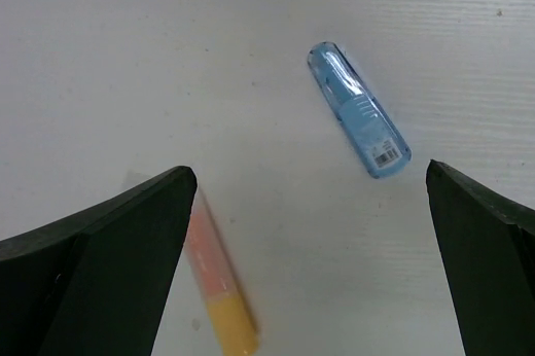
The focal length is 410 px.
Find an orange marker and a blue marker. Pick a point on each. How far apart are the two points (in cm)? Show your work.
Orange marker: at (221, 292), depth: about 26.4 cm
Blue marker: at (358, 109), depth: about 23.5 cm
Difference in the image plane: about 14.7 cm
Depth difference = 26.4 - 23.5 = 2.9 cm
Straight-line distance = sqrt(difference in the image plane^2 + depth difference^2) = sqrt(14.7^2 + 2.9^2) = 15.0 cm
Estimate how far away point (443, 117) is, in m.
0.238
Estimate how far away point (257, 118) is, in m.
0.260
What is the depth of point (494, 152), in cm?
23.4
